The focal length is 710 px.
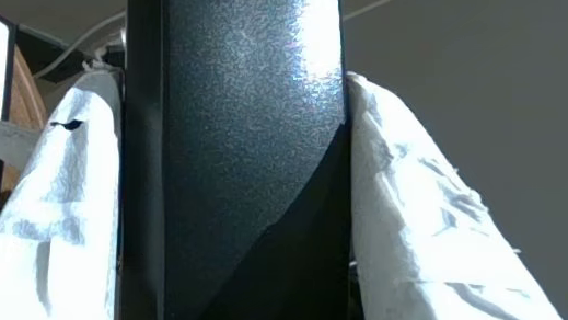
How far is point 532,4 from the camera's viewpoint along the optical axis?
1.018 meters

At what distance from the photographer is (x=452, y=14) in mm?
1064

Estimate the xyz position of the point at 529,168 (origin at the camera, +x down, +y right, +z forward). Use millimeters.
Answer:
(10, 311, 982)

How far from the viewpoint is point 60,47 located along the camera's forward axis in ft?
3.154

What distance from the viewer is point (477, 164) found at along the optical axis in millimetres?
1010

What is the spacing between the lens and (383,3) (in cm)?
111.0

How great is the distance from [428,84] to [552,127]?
0.172 m

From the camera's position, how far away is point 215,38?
10.6 centimetres

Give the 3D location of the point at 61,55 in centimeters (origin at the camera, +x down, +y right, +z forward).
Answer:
(-14.8, -31.5, 97.0)

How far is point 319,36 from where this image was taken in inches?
4.42

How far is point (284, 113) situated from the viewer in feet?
0.348

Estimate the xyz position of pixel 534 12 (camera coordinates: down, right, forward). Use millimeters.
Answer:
(-199, 332, 1014)

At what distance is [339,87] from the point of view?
0.366 ft
